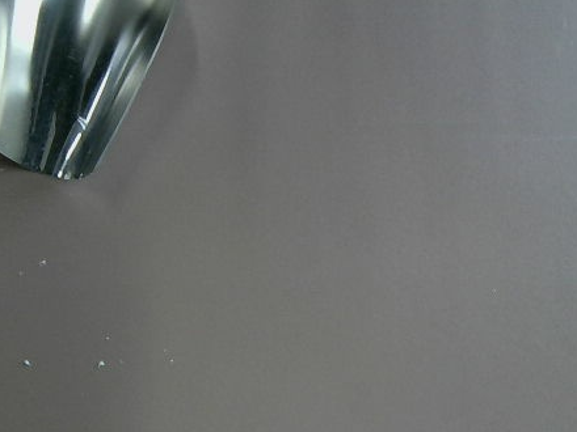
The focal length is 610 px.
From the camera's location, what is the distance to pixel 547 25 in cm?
33.8

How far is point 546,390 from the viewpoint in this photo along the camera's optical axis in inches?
13.13

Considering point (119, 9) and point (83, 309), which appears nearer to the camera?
point (119, 9)

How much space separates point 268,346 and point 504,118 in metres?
0.18

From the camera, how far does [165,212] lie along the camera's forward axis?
33.2cm

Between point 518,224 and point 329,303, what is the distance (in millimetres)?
115

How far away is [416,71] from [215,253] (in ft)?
0.49

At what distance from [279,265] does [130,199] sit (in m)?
0.09

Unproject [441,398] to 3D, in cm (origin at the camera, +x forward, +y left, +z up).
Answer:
(33.3, -8.6, -10.3)

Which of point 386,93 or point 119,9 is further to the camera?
point 386,93

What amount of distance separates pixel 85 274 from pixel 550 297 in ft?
0.84

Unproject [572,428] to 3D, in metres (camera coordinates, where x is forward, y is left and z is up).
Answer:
(0.333, -0.161, -0.121)

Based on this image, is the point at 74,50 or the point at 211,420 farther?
the point at 211,420

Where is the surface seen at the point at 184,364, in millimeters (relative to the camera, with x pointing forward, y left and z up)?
(331, 57, -82)

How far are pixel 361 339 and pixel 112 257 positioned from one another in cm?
14.3

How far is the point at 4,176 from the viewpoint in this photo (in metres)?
0.33

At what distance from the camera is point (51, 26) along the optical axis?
0.31m

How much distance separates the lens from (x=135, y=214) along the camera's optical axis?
332mm

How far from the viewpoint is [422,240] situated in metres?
0.33

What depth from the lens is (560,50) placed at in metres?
0.34

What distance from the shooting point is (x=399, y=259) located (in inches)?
13.14
